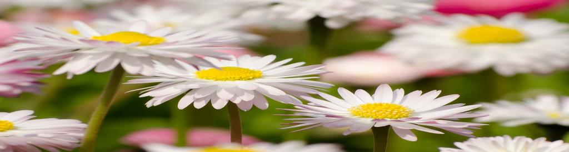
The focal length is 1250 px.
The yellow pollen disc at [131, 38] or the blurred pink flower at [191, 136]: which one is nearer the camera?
Looks like the yellow pollen disc.

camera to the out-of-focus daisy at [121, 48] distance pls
15.5 cm, roughly.

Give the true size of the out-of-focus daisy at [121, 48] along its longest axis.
It measures roughly 2.8 cm.

